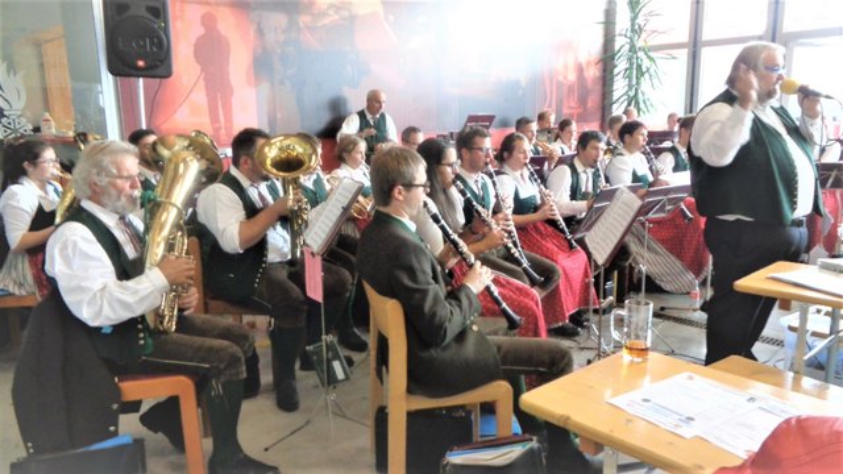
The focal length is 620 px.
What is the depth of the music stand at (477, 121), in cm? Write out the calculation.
Edge pixels: (465, 120), (493, 121)
True size ≈ 34.5 cm
Size in the image = √((493 − 465)² + (121 − 120)²) = 28 px
Depth = focal length × true size / size in the image = 620 × 34.5 / 28 = 763.9 cm
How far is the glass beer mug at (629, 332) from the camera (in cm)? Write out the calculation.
Edge pixels: (634, 297), (633, 360)
True size ≈ 18.3 cm
Size in the image = √((634 − 633)² + (360 − 297)²) = 63 px
Depth = focal length × true size / size in the image = 620 × 18.3 / 63 = 180.1 cm
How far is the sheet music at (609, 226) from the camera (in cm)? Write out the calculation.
Edge pixels: (633, 192), (591, 258)
True size ≈ 31.7 cm
Size in the image = √((633 − 591)² + (258 − 192)²) = 78 px
Depth = focal length × true size / size in the image = 620 × 31.7 / 78 = 252.0 cm
